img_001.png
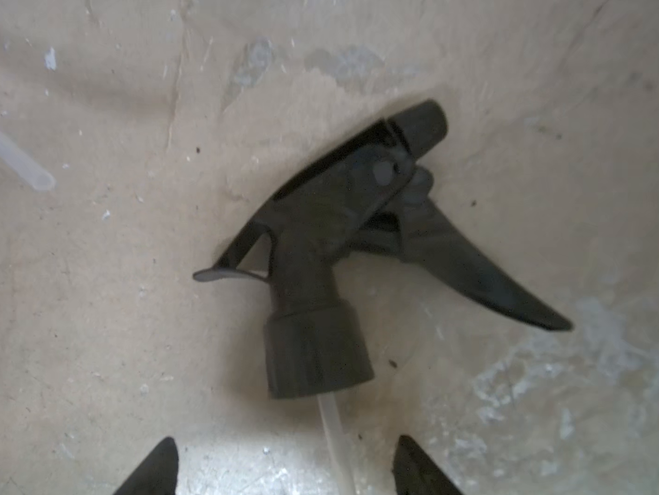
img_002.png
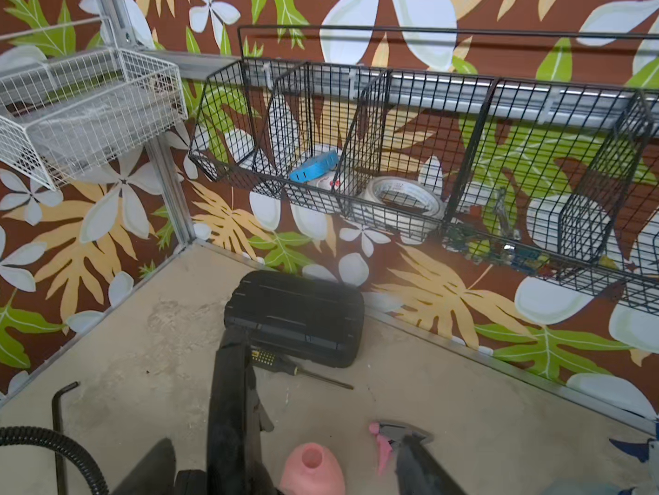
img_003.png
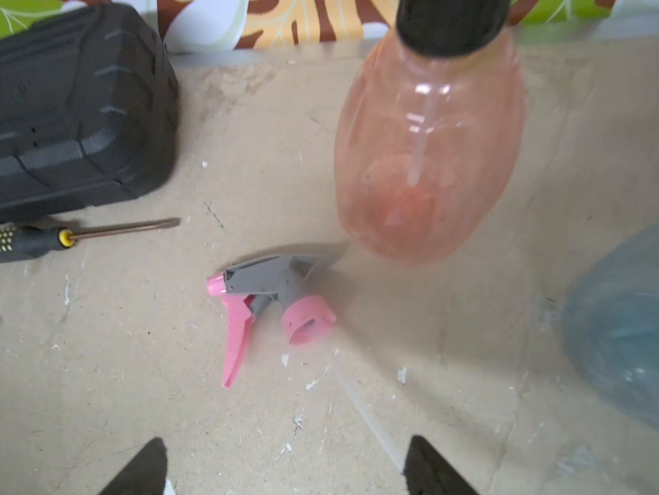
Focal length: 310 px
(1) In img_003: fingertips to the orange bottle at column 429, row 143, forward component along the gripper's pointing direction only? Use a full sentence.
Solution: Counting only the direction the gripper points, the orange bottle at column 429, row 143 is ahead of the jaw tips by 2.5 inches.
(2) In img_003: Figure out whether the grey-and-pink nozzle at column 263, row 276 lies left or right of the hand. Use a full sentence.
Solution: The grey-and-pink nozzle at column 263, row 276 is positioned to the gripper's left.
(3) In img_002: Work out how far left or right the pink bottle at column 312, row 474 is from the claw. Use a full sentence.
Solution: Compared with the fingertips, the pink bottle at column 312, row 474 sits off to the side by 1.1 inches right.
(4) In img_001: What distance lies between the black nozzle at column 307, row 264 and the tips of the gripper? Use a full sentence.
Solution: The separation between the fingertips and the black nozzle at column 307, row 264 measures 2.2 inches.
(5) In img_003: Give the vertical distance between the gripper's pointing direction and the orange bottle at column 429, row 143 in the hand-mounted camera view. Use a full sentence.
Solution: In gripper coordinates, the vertical delta from the gripper's pointing axis to the orange bottle at column 429, row 143 is 3.0 inches up.
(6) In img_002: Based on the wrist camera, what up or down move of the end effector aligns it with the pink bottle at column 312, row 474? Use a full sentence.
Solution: For the arm to point straight at the pink bottle at column 312, row 474, its up/down shift in the gripper's own frame is 9.0 inches down.
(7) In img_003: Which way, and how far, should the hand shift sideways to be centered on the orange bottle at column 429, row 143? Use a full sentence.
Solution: The horizontal offset in the image from the tool tip to the orange bottle at column 429, row 143 is 2.1 inches right.
